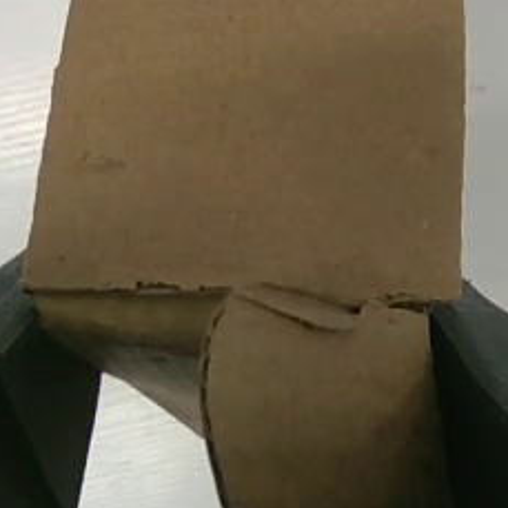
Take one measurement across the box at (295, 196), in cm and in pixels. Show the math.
Physical size ~ 5.4 cm
Opposite edges: (36, 197), (460, 196)
Size in pixels = sqrt((460 - 36)**2 + (197 - 196)**2) = 424 px
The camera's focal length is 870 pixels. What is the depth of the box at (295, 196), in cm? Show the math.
Depth = focal length * physical size / size in pixels = 870 * 5.4 / 424 = 11.1 cm
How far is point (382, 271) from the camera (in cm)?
10.4
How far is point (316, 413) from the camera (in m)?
0.097
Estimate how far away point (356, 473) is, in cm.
9.6
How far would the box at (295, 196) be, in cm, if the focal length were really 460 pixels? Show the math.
Depth = focal length * physical size / size in pixels = 460 * 5.4 / 424 = 5.9 cm
